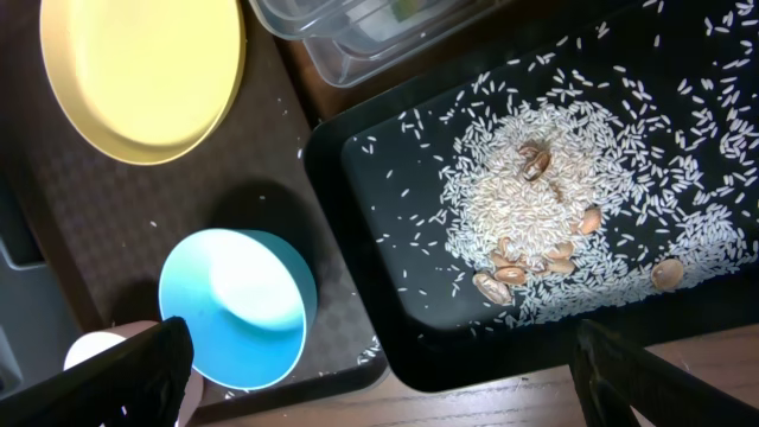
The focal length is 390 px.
Input: If this photo were flipped left to right, which half would the light blue bowl near (x=249, y=348) appear in, left or right?
Output: right
Input: Would a gripper nudging the light blue bowl near (x=249, y=348) straight to the image's vertical midline push it right or left?
Output: right
